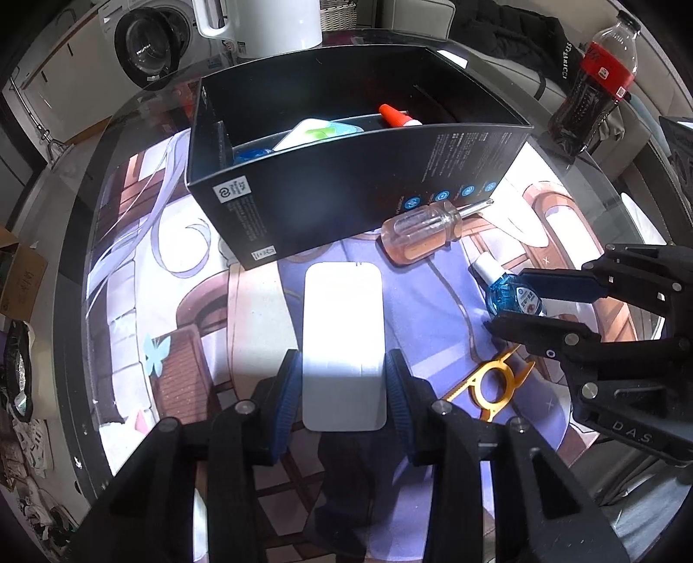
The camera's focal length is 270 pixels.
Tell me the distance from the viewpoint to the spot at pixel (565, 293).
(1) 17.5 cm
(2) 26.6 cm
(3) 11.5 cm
3
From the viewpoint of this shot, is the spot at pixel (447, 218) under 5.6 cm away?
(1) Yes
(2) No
2
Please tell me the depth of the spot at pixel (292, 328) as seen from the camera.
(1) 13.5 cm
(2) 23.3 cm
1
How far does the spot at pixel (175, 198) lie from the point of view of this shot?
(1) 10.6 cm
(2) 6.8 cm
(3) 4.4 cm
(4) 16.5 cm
4
